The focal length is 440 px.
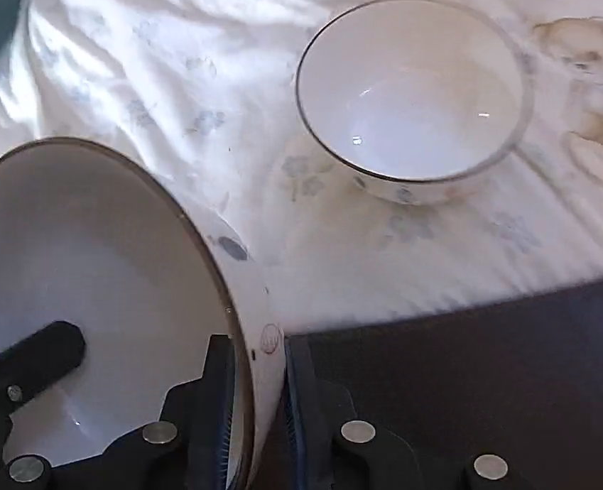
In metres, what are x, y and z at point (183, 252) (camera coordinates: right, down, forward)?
(-0.036, 0.002, 0.130)

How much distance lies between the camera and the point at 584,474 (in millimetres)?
156

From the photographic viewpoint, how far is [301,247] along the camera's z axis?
23.4 cm

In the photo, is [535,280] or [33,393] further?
[535,280]

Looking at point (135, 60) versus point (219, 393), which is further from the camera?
point (135, 60)

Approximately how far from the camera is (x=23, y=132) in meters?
0.32

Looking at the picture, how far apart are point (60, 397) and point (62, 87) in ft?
0.97

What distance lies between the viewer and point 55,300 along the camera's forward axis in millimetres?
138

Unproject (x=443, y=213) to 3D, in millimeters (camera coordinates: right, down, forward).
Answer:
(74, -16, 218)

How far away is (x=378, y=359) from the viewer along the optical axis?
0.669 feet

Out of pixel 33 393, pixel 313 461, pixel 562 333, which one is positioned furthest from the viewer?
pixel 562 333

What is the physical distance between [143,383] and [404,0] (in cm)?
22.2

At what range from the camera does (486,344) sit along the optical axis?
192mm

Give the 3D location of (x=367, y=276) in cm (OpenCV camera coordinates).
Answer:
(3.3, 1.6, 21.9)

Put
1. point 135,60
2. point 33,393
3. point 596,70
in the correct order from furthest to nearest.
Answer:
1. point 135,60
2. point 596,70
3. point 33,393

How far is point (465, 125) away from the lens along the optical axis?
0.23 metres

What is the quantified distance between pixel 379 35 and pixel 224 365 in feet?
0.64

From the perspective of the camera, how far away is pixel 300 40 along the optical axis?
276mm

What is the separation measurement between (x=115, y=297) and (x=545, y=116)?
236 millimetres

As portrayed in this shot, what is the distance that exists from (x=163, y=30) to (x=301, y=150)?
168 mm

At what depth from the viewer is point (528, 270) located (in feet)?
0.65

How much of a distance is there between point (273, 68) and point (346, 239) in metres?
0.13

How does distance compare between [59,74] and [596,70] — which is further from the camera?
[59,74]
